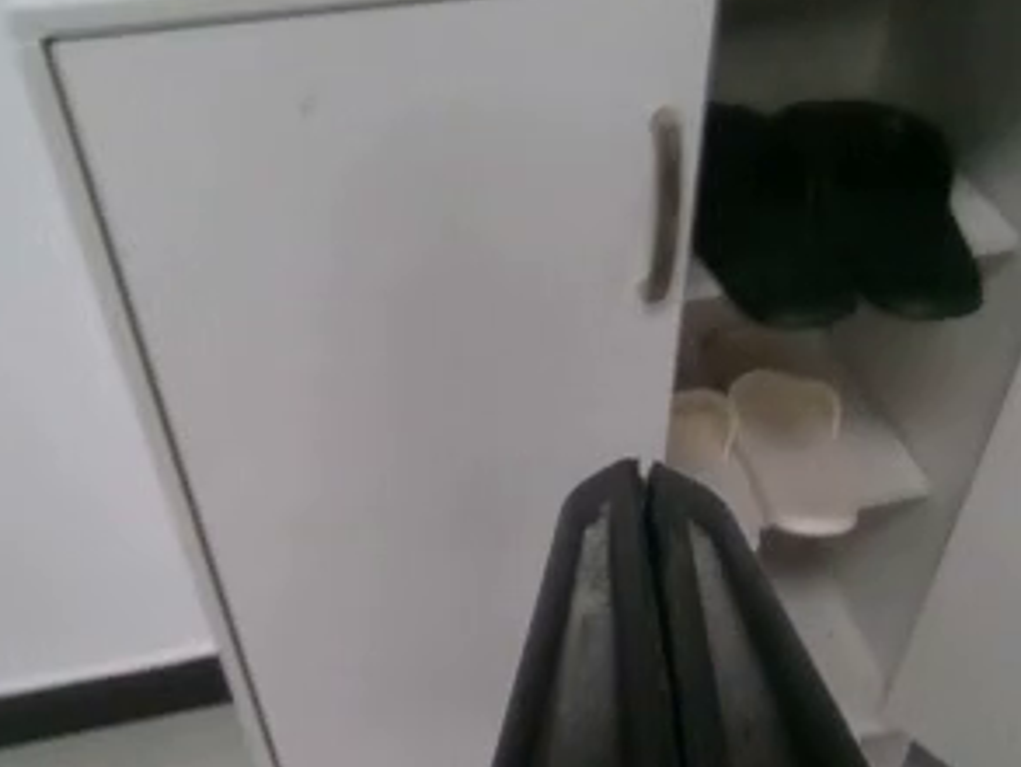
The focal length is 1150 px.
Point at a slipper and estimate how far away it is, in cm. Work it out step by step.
Position in the image: (782, 402)
Endpoints: (744, 463), (837, 445)
Apparent span = √((837 - 744)² + (463 - 445)²) = 95 px
Real span ≈ 7.1 cm
Depth = focal length · real span / apparent span = 1150 · 7.1 / 95 = 85.9 cm
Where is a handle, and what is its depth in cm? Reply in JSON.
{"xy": [667, 123], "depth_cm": 44.7}
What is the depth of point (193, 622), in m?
0.989
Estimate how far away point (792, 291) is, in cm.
59.6
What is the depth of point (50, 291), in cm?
72.9
